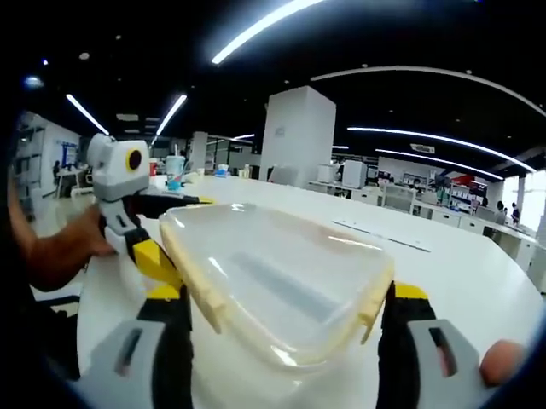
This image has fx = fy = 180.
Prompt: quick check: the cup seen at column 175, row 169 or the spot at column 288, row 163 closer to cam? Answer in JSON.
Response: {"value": "cup seen at column 175, row 169"}

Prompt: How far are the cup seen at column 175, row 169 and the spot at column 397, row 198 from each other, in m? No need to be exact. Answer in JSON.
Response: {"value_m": 2.3}

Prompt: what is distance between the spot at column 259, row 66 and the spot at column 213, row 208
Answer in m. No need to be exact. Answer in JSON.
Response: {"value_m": 3.5}

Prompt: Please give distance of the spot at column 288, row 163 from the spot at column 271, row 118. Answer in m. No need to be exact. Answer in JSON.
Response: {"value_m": 1.1}

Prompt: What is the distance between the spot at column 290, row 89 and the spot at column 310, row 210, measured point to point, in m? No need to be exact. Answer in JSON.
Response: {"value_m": 3.6}

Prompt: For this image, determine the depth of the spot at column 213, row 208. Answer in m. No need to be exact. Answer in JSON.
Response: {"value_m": 0.2}

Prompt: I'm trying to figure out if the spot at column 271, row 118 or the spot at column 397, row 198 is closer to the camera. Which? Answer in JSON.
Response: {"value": "spot at column 397, row 198"}

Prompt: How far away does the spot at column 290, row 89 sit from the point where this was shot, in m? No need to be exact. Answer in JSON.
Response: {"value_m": 3.3}

